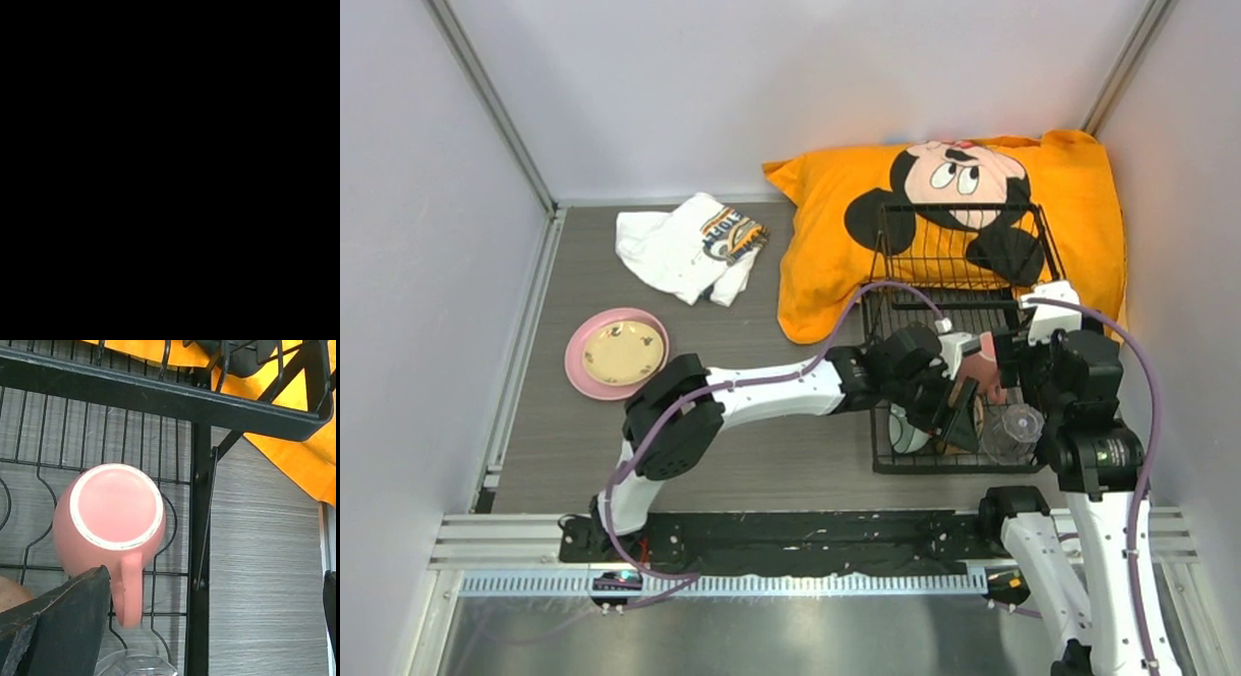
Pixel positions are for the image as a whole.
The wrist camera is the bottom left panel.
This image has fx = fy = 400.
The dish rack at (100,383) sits 0.079 metres from the gripper's fingertips.
